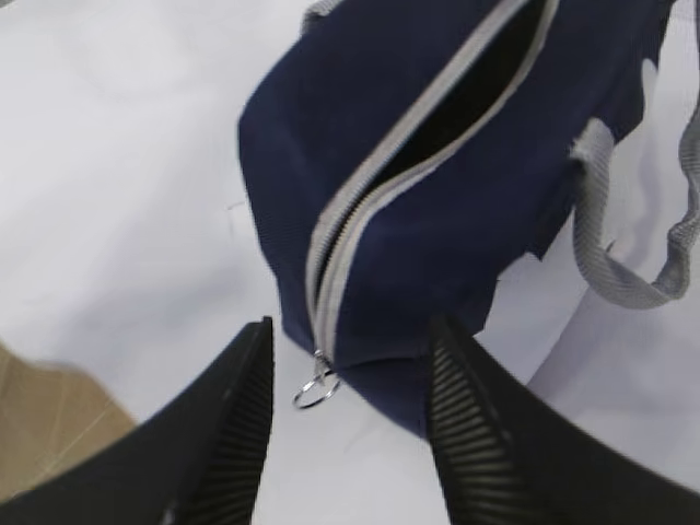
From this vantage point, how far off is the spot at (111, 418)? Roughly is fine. 335 millimetres
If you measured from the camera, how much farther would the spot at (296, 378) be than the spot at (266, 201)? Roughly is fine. 125 millimetres
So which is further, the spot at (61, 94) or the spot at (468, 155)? the spot at (61, 94)
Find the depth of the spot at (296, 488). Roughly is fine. 307 millimetres
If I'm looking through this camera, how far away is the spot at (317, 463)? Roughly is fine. 314 millimetres
